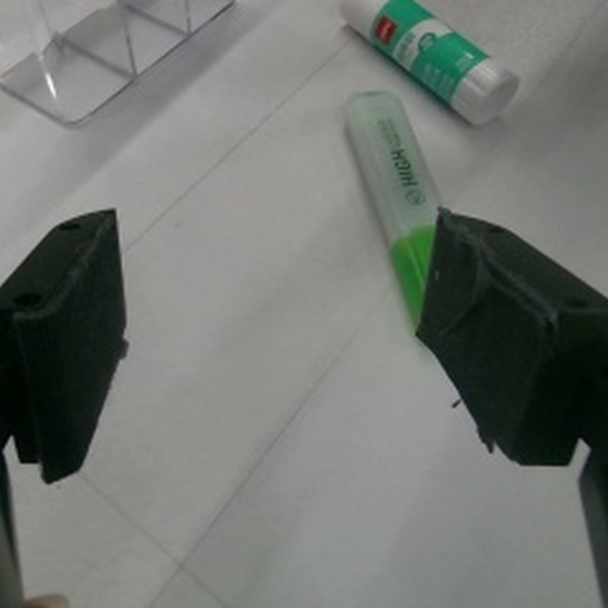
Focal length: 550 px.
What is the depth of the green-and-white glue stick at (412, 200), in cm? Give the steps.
Actual size ≈ 2.4 cm
Edges: (377, 213), (437, 192)
Size in pixels = √((437 - 377)² + (213 - 192)²) = 64 px
Depth = focal length × actual size / size in pixels = 550 × 2.4 / 64 = 20.6 cm
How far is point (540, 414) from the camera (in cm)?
8.2
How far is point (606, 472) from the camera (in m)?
0.072
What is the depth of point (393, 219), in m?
0.210
